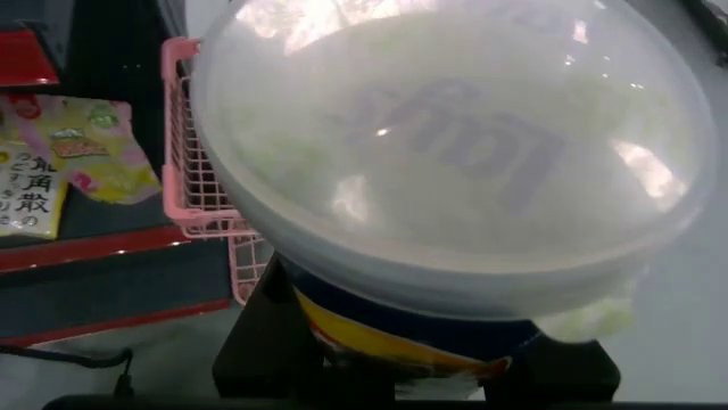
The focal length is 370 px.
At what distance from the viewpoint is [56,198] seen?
0.627 metres

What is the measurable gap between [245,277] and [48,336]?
482 millimetres

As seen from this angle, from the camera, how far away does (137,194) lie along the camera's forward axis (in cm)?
64.8

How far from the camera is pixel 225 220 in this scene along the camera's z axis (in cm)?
48.8

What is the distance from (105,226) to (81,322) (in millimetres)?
463

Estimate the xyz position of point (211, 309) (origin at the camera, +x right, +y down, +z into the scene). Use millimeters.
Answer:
(-403, 266, 990)

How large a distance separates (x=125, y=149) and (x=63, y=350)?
73.7 centimetres

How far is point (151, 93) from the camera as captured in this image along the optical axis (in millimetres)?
558

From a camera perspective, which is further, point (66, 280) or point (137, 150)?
point (66, 280)

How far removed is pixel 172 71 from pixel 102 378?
865mm

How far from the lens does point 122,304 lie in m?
0.952

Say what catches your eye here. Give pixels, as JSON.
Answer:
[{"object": "clear plastic lid", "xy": [456, 148]}]

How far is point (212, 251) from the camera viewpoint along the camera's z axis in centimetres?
102.6

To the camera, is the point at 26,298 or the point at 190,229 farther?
the point at 26,298

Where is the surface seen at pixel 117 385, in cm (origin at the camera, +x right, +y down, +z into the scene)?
(-62.8, 45.1, 95.7)

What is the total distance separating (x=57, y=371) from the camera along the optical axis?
958 millimetres

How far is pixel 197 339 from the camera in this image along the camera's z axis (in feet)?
3.389

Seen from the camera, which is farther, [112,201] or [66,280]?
[66,280]
